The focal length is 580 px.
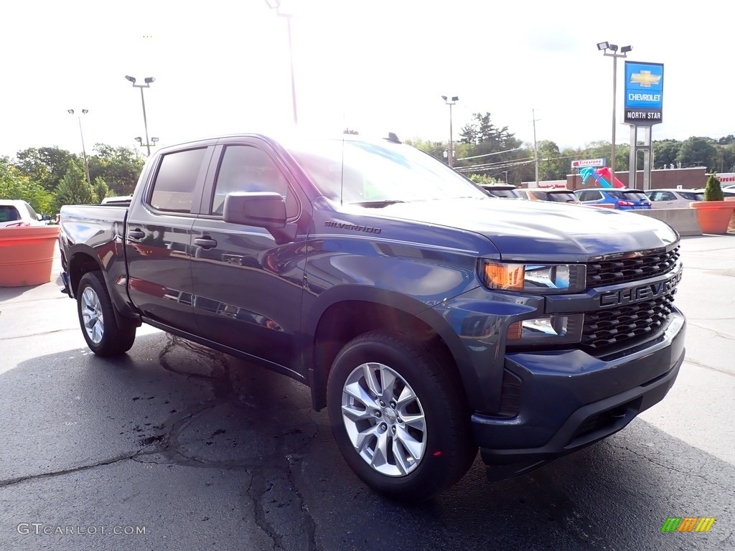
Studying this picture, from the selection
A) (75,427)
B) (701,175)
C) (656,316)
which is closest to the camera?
(656,316)

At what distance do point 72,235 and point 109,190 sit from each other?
46.2 m

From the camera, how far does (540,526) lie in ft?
8.68

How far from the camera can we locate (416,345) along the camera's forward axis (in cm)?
262

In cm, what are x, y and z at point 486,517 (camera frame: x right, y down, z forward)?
(56, 115, 272)

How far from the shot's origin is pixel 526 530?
262 cm

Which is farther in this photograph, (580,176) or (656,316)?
(580,176)

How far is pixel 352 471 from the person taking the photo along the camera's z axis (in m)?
3.13

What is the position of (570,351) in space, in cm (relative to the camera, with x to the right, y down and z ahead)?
(83, 31, 237)

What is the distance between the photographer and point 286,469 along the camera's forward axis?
10.6 feet

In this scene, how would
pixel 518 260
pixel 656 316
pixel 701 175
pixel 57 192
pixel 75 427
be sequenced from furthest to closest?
pixel 701 175 > pixel 57 192 > pixel 75 427 > pixel 656 316 > pixel 518 260

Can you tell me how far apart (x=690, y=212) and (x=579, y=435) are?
17.4m

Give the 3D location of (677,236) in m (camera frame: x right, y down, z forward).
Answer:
(1.70, -0.21, 3.15)

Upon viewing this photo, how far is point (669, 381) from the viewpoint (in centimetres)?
278

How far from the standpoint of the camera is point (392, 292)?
262cm

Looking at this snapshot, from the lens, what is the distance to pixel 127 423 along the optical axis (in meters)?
3.92

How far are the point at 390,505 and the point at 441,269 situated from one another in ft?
4.03

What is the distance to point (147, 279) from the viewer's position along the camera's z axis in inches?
174

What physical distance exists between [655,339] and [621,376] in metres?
0.41

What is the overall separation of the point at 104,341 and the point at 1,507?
2507mm

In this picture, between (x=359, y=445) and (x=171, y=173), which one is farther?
(x=171, y=173)

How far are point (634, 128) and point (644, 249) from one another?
1335 inches

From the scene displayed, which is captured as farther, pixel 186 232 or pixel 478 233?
pixel 186 232
